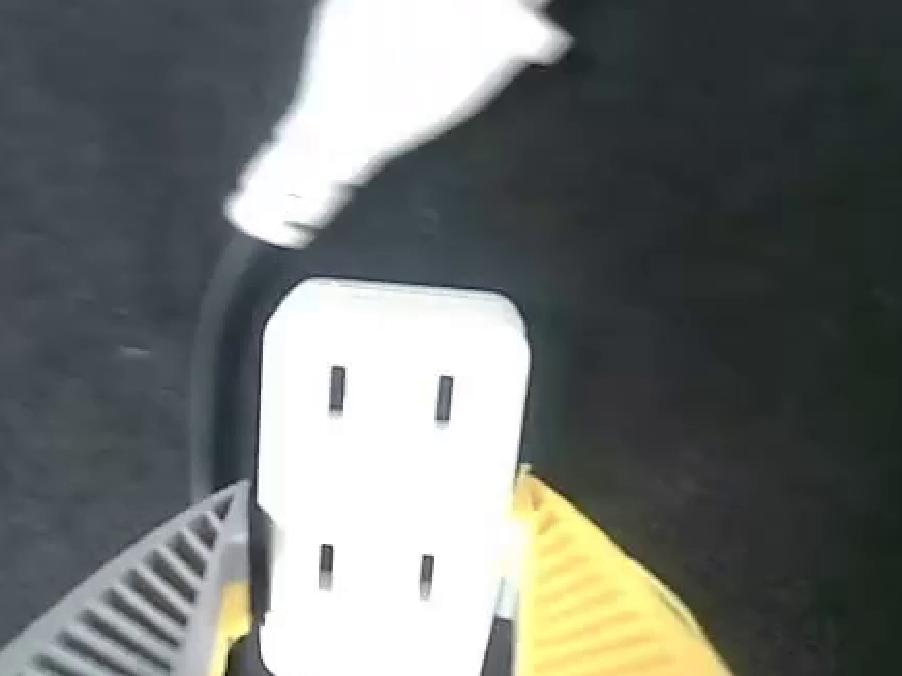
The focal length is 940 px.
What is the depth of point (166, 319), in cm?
11.8
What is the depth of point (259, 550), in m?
0.12
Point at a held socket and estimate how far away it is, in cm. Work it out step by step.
Position in the image: (389, 480)
Edge pixels: (258, 492), (510, 507)
Size in pixels = sqrt((510 - 258)^2 + (507 - 492)^2) = 252 px
Real size ≈ 3.0 cm
Depth = focal length * real size / size in pixels = 940 * 3.0 / 252 = 11.2 cm
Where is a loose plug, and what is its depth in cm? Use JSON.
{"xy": [406, 48], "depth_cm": 10.0}
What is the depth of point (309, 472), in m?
0.11
